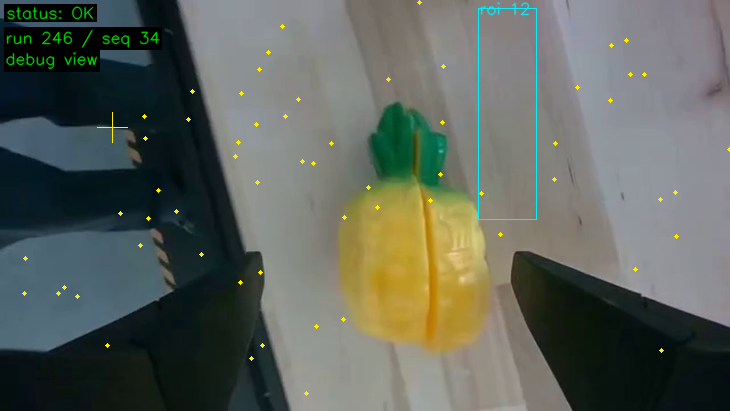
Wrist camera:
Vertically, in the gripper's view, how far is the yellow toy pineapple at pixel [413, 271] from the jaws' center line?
Down: 3 millimeters
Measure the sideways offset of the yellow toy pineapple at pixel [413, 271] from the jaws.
Right: 4 millimeters
